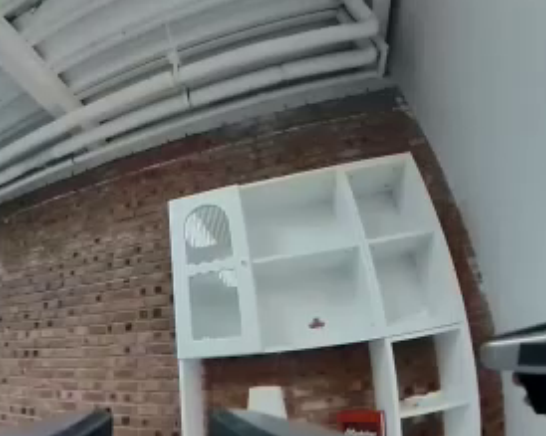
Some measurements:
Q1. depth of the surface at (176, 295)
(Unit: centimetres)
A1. roughly 105.7 centimetres

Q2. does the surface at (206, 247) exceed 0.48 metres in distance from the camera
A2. yes

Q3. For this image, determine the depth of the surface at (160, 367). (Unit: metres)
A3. roughly 1.239 metres

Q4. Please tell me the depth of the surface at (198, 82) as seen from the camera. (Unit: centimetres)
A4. roughly 155.4 centimetres

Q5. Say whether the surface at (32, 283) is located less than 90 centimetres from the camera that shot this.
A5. no

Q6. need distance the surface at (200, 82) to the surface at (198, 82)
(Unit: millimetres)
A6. roughly 11 millimetres

